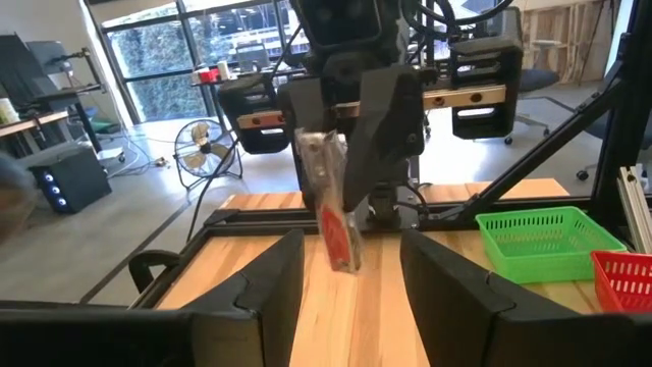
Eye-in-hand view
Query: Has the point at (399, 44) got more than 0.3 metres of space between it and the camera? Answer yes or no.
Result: no
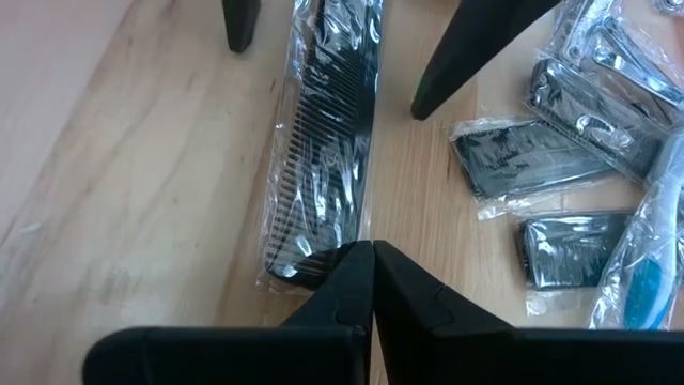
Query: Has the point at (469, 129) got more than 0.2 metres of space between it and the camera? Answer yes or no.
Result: no
